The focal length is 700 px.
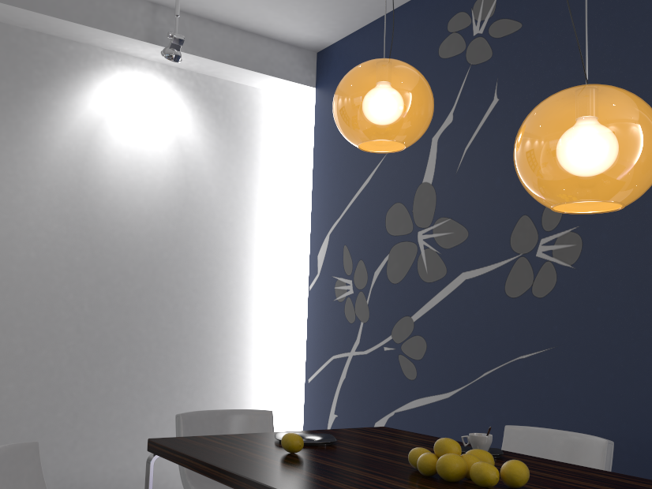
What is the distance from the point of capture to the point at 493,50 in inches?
165

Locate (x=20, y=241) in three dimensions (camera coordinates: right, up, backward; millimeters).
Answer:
(-2043, 19, -4624)

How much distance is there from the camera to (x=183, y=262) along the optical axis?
17.3 feet

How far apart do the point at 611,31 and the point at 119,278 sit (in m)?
3.49

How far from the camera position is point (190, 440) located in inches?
99.7

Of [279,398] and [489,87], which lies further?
[279,398]

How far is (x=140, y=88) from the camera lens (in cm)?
521

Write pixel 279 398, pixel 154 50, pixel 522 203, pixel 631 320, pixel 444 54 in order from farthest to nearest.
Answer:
pixel 279 398
pixel 154 50
pixel 444 54
pixel 522 203
pixel 631 320

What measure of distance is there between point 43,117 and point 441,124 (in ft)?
8.83

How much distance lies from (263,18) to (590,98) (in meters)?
3.93

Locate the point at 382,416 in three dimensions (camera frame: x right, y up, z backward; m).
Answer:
(0.38, -1.15, -4.66)

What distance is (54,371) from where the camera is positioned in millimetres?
4672

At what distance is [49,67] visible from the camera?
4.84 m

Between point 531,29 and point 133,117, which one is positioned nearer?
point 531,29

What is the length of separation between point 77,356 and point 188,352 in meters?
0.82

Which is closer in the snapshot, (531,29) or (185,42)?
(531,29)

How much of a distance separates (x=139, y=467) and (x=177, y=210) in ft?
6.23

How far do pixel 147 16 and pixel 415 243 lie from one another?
8.14 feet

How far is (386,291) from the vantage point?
187 inches

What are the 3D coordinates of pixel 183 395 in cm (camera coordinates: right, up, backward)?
(-107, -113, -519)

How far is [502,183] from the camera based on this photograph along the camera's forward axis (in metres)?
4.02

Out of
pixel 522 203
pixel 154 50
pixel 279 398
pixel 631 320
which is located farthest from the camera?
pixel 279 398

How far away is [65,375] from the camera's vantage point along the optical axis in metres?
4.71
